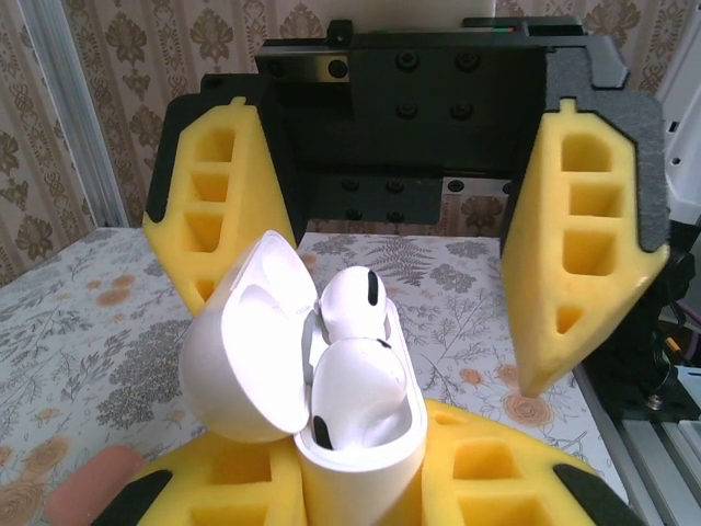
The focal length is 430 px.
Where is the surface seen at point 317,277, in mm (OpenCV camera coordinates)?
(-49, 19, 569)

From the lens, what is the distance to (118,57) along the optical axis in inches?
26.61

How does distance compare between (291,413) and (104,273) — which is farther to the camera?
(104,273)

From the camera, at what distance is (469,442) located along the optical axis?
7.0 centimetres

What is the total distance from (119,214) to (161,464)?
2.794 ft

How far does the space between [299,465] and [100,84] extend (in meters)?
0.827

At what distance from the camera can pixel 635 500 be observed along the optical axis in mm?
288

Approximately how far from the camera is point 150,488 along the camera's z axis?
6.0 centimetres

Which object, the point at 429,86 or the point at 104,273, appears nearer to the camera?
the point at 429,86

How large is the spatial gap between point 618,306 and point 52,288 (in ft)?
2.190

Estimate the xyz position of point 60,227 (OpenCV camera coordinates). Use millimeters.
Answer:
(-493, -61, 710)

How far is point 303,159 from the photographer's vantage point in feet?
0.501

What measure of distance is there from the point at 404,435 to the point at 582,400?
0.372 metres

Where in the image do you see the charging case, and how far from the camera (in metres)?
(367, 466), 0.059 metres

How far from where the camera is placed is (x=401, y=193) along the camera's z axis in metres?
0.153

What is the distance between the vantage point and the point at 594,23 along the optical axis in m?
0.564

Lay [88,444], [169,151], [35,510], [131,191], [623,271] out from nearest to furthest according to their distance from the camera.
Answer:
[623,271], [169,151], [35,510], [88,444], [131,191]

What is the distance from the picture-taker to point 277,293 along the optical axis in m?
0.087
